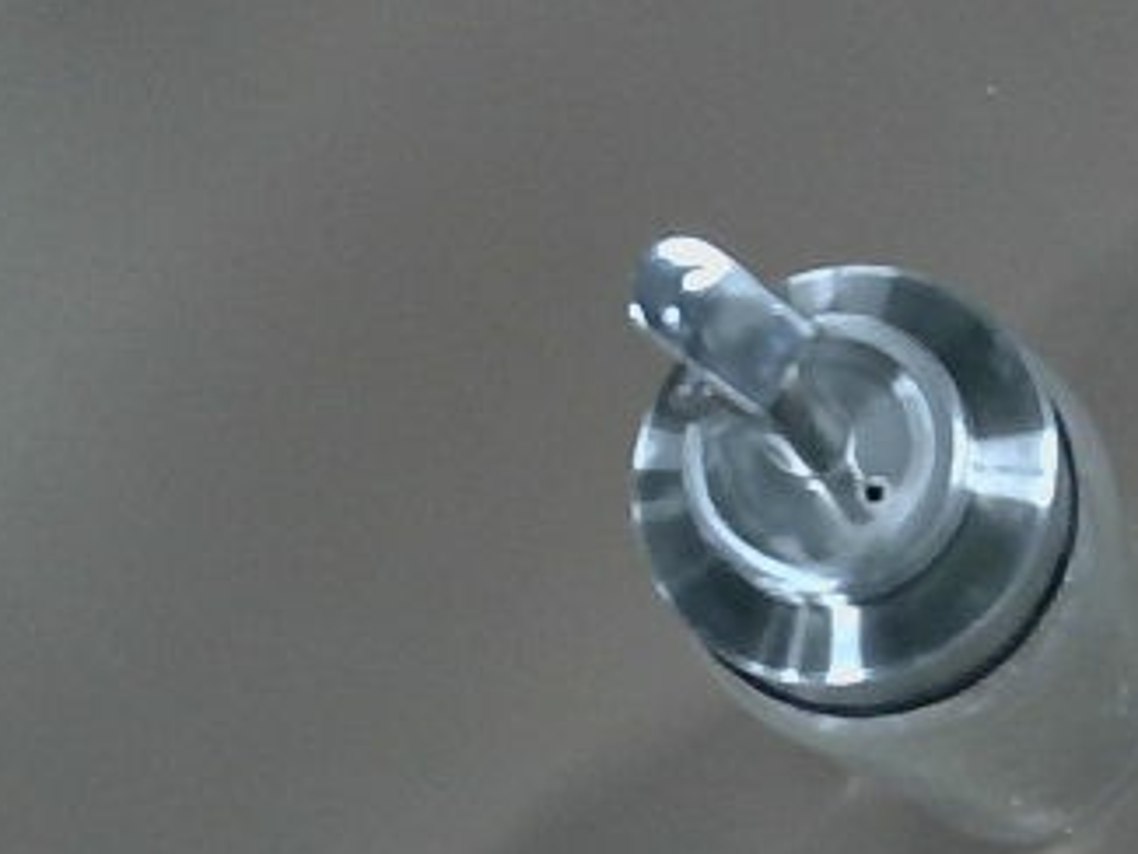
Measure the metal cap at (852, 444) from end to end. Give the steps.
Actual size ≈ 5.3 cm
Endpoints: (852, 267), (852, 712)
Size in the image = 712 - 267 = 445 px
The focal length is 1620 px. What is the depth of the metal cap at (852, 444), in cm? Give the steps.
Depth = focal length · actual size / size in the image = 1620 · 5.3 / 445 = 19.3 cm
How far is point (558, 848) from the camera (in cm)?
36.7
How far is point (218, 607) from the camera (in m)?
0.403
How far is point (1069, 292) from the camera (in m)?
0.356
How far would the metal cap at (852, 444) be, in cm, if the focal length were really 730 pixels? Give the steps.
Depth = focal length · actual size / size in the image = 730 · 5.3 / 445 = 8.7 cm
